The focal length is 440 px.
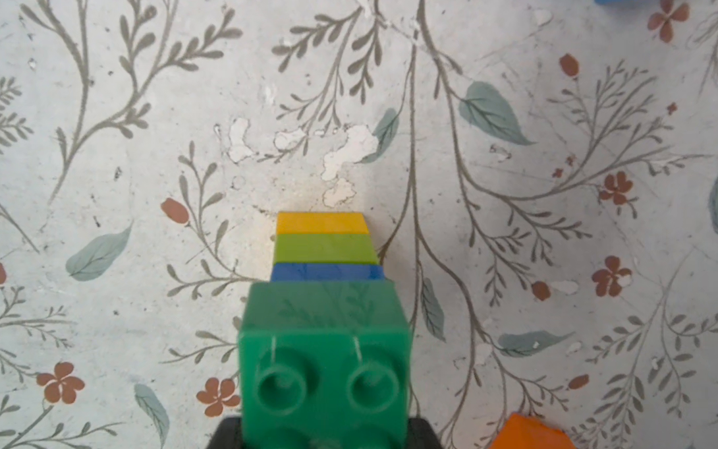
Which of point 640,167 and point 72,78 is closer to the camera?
point 72,78

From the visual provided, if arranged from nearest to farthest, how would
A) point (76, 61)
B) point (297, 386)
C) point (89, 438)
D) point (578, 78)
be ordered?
point (297, 386) < point (76, 61) < point (578, 78) < point (89, 438)

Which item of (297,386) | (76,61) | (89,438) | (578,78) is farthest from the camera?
(89,438)

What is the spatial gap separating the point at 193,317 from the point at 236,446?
100mm

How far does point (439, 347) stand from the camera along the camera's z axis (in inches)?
7.64

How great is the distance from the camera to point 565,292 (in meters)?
0.193

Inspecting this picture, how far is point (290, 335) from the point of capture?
0.078 meters

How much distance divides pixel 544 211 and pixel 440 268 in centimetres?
4.5

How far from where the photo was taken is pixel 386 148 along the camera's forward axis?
161mm

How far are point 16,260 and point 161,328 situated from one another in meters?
0.058

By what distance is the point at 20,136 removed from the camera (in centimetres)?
14.1

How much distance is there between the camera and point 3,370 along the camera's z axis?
170 mm

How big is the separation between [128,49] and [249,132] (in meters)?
0.046

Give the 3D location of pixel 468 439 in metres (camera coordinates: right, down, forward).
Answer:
(0.049, 0.091, 0.214)

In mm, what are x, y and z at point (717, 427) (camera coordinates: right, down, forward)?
(169, 89, 231)

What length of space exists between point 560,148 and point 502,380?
0.097 metres

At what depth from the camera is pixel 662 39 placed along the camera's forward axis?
16.2 centimetres

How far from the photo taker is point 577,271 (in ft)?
0.624

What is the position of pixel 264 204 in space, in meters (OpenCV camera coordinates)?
(-0.036, -0.007, 0.162)

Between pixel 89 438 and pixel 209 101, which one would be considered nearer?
pixel 209 101

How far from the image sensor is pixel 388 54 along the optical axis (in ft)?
0.491

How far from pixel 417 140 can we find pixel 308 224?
4.9 cm

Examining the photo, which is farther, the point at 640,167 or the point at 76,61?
the point at 640,167
